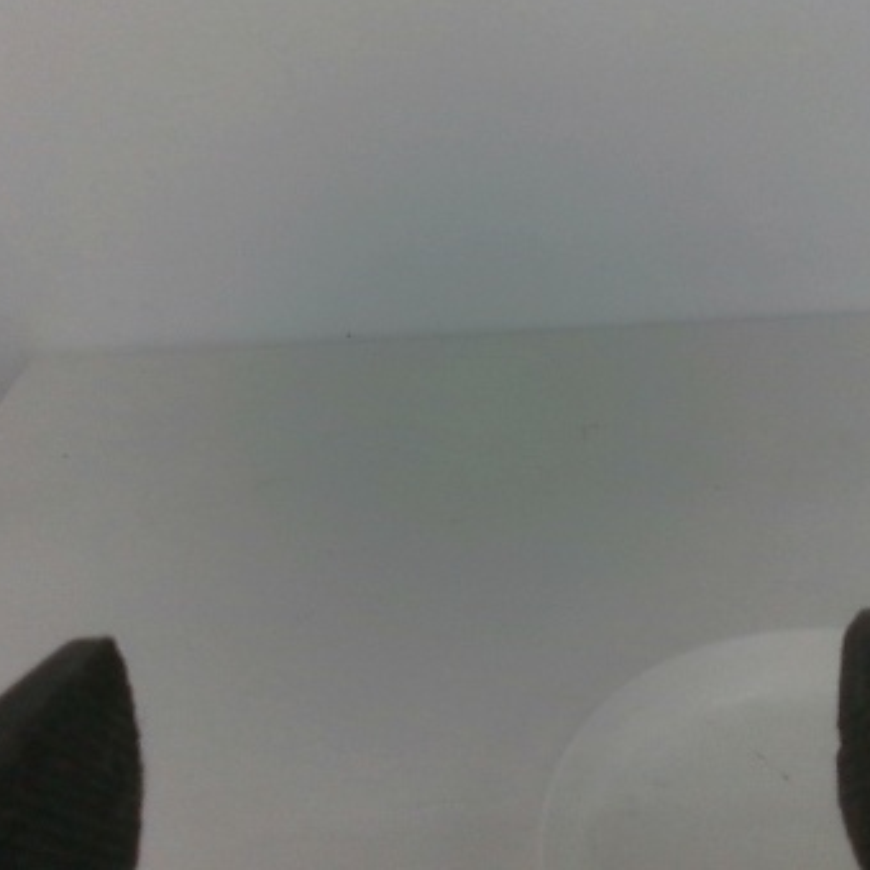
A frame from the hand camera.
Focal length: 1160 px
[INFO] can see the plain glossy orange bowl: No
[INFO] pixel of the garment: Not in the image
